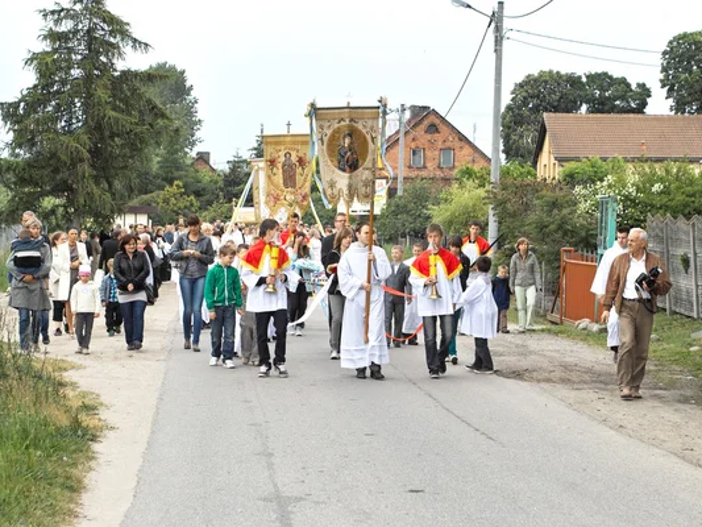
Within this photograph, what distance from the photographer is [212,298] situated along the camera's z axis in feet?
50.8

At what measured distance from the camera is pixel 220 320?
15418 mm

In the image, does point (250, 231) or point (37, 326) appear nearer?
point (37, 326)

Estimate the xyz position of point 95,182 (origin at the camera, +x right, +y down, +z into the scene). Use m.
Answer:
(-7.59, -2.41, 36.21)

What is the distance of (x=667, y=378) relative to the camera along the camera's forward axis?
1468 cm

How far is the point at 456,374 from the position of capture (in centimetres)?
1469

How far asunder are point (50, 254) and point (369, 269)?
4413mm

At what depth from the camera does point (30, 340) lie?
15654mm

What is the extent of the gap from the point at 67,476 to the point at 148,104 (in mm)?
29876

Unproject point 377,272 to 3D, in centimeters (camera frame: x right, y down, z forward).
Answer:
(32, 10, 1464)

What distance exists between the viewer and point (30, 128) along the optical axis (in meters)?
35.1

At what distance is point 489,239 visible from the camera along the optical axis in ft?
88.3

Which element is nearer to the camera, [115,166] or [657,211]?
[657,211]

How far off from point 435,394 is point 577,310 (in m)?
10.6

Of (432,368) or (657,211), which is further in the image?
(657,211)

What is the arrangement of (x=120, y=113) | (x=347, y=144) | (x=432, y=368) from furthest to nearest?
(x=120, y=113)
(x=347, y=144)
(x=432, y=368)

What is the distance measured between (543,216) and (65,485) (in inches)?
697

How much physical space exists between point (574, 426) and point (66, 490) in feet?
15.8

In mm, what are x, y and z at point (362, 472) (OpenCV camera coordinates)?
(83, 1456, 8492)

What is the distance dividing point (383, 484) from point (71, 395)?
4877 millimetres

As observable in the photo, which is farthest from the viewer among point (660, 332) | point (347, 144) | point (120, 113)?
point (120, 113)

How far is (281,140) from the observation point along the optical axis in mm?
31357

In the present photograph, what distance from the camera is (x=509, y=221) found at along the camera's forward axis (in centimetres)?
2660
